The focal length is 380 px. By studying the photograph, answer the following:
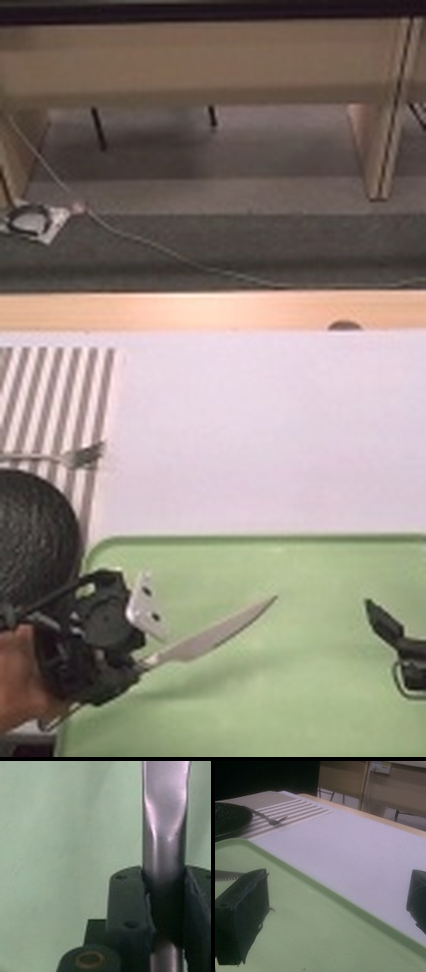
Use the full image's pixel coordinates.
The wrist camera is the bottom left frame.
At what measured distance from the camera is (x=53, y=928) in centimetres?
15.4

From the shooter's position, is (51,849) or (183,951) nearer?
(183,951)

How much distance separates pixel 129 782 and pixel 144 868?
0.213ft

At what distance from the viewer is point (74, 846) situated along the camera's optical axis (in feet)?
0.500

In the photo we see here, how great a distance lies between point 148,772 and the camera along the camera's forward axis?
91 mm

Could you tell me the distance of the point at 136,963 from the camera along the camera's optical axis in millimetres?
71

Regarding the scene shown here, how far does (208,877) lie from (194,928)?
0.55 inches

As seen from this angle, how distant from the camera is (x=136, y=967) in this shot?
0.071 meters

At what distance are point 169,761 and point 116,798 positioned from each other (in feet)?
0.201

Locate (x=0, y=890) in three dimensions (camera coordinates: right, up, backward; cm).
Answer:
(-4.1, -1.0, -15.5)

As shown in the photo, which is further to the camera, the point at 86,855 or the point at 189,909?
the point at 86,855

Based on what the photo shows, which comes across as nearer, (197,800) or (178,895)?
(178,895)

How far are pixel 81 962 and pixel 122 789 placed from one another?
3.76 inches

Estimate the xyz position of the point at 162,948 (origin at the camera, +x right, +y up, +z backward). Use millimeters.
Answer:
(14, -20, -92)

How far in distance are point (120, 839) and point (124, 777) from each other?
2.4 cm

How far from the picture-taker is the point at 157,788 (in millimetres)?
90

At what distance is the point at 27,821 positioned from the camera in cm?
15.3

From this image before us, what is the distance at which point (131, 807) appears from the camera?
5.89 inches

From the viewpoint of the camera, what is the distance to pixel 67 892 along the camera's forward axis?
0.503ft

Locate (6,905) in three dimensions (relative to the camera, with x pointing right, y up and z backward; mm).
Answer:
(-39, -16, -156)
